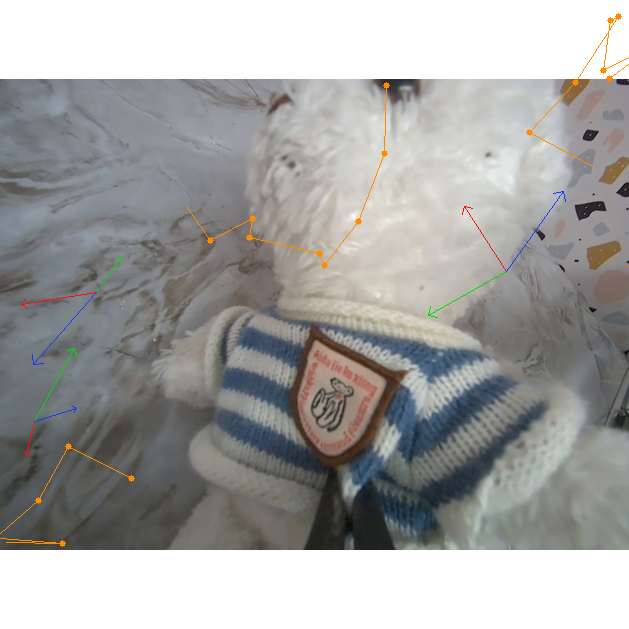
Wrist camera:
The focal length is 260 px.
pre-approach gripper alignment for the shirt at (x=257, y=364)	3.2 centimetres to the left, then 3.3 centimetres up
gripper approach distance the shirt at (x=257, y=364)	2.0 centimetres
